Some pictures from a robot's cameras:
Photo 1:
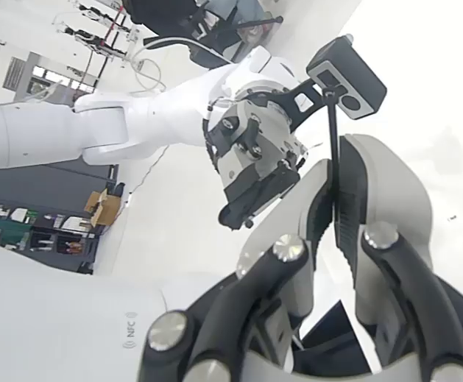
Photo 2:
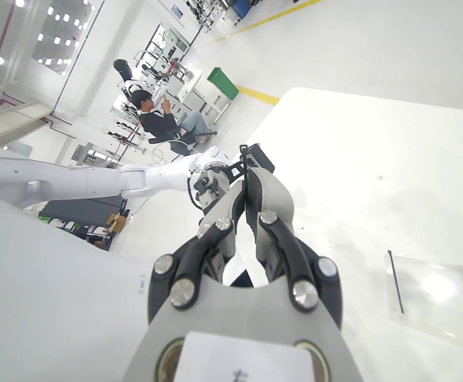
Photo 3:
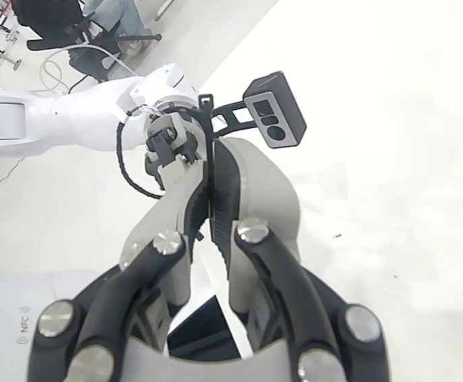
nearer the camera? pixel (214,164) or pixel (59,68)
Pixel (214,164).
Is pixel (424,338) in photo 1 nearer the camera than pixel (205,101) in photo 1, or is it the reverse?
Pixel (424,338) in photo 1.
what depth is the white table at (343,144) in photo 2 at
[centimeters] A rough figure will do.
44cm.
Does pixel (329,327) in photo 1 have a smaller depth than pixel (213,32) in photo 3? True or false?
True.
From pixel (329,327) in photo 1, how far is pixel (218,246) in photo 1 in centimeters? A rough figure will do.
153cm.
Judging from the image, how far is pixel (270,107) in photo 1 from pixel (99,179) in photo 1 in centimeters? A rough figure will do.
481cm.
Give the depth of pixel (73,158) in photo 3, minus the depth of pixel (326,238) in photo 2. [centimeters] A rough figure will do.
221cm.
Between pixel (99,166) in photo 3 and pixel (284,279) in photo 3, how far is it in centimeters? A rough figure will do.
245cm.
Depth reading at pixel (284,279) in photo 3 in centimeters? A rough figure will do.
8cm.
